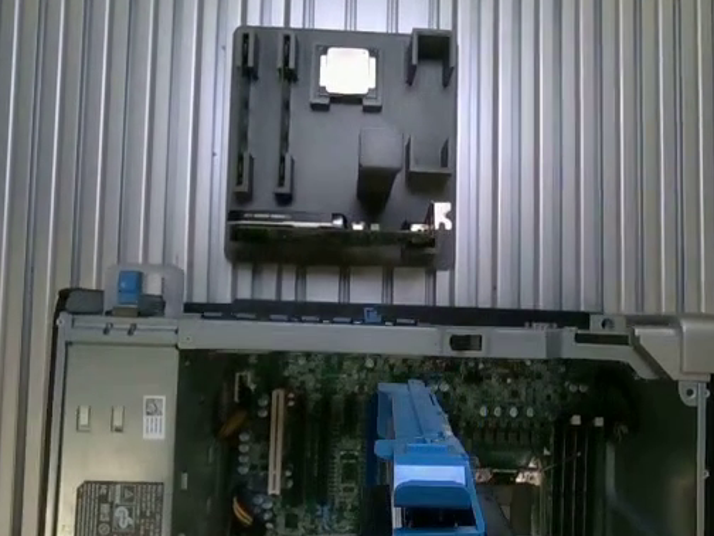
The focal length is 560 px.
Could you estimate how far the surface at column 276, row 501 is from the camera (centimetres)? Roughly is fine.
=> 47 centimetres
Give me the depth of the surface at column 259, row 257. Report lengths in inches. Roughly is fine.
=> 20 inches
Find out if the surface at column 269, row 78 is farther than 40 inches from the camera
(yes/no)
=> no
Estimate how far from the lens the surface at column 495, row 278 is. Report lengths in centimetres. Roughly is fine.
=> 51 centimetres
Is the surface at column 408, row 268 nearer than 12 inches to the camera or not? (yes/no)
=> no
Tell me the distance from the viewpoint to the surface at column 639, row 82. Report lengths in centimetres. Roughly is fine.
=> 53 centimetres
